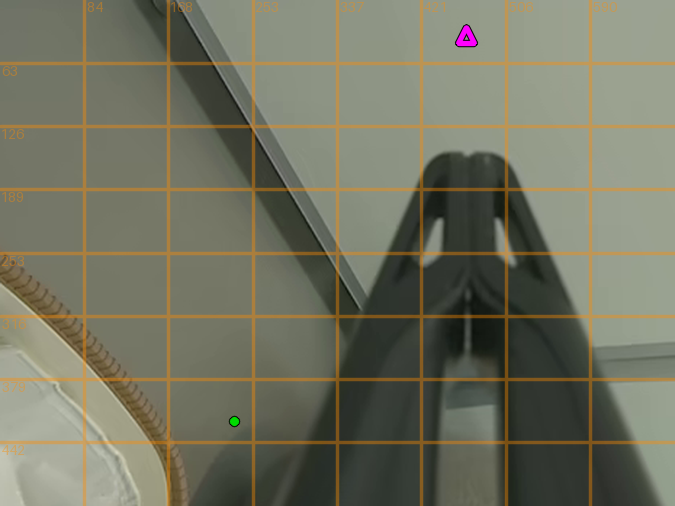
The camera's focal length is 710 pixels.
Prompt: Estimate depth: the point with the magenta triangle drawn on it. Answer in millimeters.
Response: 605

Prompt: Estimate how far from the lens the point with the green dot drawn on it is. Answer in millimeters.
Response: 801

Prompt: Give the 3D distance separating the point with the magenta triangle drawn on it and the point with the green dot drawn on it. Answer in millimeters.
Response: 468

